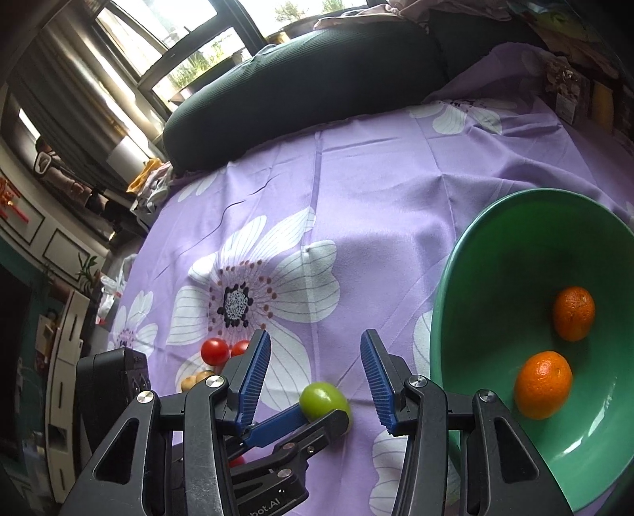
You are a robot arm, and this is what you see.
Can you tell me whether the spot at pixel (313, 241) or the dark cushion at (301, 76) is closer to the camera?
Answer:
the spot at pixel (313, 241)
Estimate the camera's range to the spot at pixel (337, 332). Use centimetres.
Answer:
19.8 cm
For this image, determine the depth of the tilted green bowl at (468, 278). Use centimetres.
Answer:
13.2 cm
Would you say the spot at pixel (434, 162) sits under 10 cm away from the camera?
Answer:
no
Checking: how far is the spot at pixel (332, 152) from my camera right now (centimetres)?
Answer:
35.6 cm
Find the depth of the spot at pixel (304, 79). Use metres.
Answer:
0.386 m
